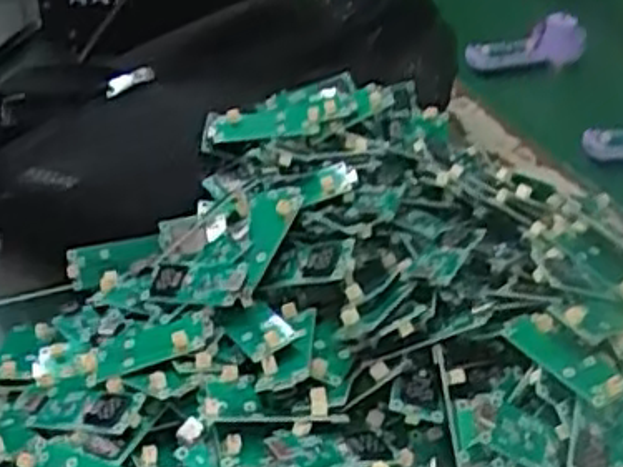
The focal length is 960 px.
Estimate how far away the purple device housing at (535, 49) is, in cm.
71.0
